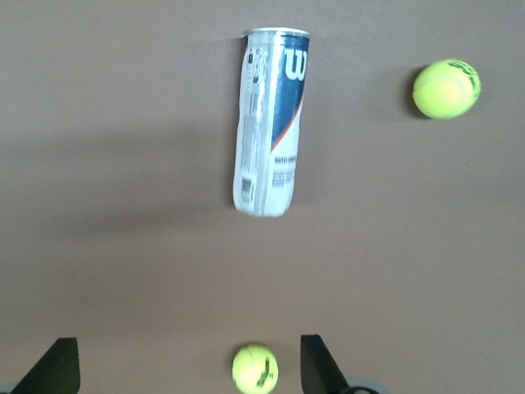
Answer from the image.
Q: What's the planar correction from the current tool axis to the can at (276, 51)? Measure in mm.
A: The gripper should go 77mm to the right and 192mm up.
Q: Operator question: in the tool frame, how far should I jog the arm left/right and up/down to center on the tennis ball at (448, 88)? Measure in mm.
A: Shift 272mm to the right and 159mm up.
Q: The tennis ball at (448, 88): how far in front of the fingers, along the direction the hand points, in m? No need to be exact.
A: 0.27m.
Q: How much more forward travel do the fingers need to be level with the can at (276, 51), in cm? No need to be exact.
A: Estimated 25cm.
